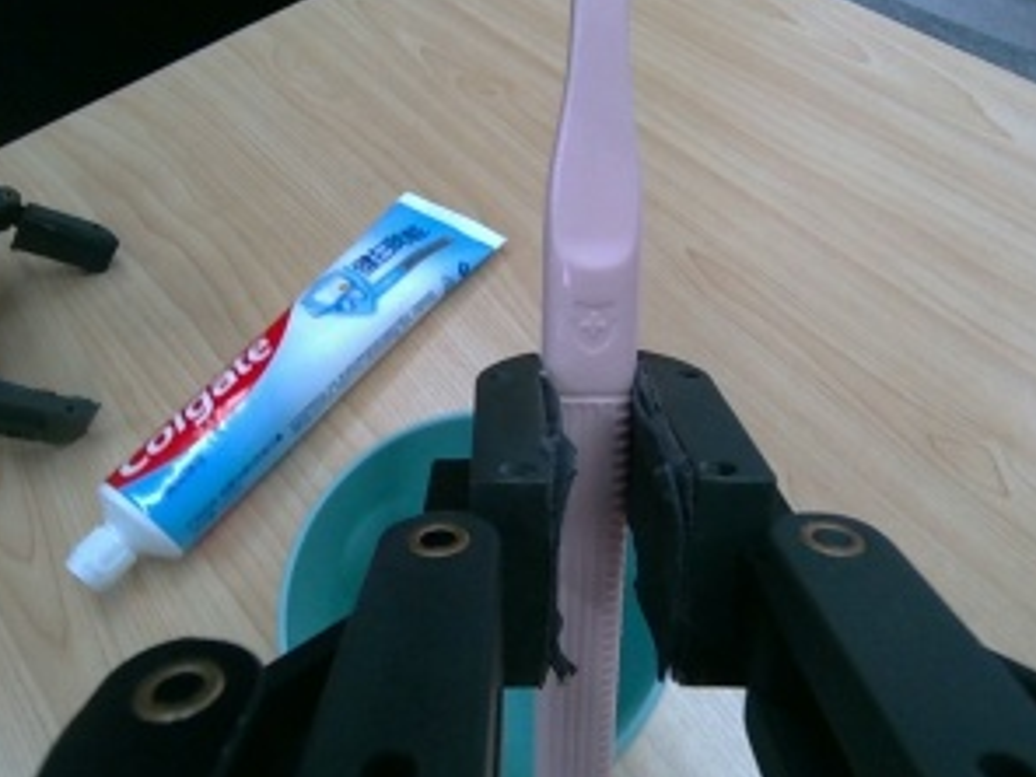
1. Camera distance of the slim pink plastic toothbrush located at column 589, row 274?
3.7 in
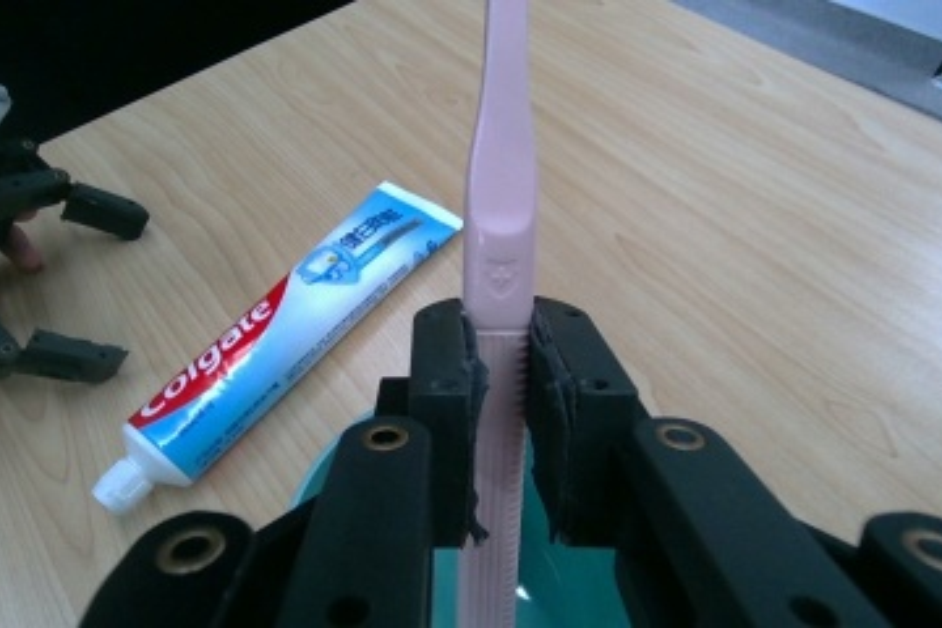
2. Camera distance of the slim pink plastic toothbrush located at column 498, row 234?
3.7 in
